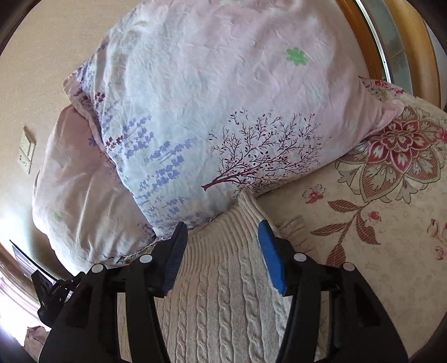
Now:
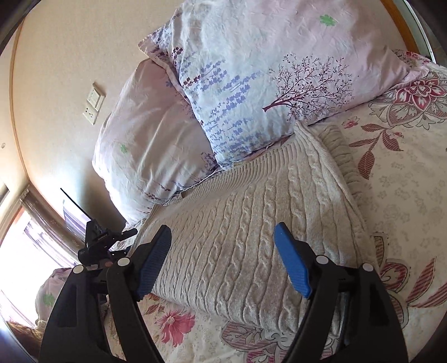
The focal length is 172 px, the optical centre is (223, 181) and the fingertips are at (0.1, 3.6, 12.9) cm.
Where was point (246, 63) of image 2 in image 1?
[178, 124]
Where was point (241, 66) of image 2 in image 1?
[172, 128]
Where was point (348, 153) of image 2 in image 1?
[313, 248]
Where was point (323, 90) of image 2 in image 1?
[282, 161]
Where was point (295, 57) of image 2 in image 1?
[247, 116]
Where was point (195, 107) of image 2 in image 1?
[121, 175]
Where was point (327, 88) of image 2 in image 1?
[288, 158]
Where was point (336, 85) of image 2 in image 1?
[300, 153]
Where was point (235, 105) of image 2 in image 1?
[167, 181]
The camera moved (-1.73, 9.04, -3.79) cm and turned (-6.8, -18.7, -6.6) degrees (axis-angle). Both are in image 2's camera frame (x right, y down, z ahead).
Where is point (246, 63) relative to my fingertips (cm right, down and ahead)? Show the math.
Match in image 1: (178, 124)
Lens distortion: too large to triangulate
Estimated depth ≈ 21.0 cm
Right of the camera ≈ 3.5 cm
Down from the camera ≈ -17.5 cm
From the fingertips = (right, down, depth) - fingertips = (3.5, -17.5, 21.0) - (0.1, 3.6, 12.9) = (3.4, -21.1, 8.1) cm
Is that point where the fingertips would close? no
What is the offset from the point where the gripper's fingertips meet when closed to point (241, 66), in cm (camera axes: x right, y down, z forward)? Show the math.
Match in image 1: (172, 128)
Lens distortion: too large to triangulate
Estimated depth ≈ 21.8 cm
Right of the camera ≈ 2.8 cm
Down from the camera ≈ -17.3 cm
From the fingertips = (right, down, depth) - fingertips = (2.8, -17.3, 21.8) - (0.1, 3.6, 12.9) = (2.7, -20.9, 8.9) cm
Is that point where the fingertips would close? no
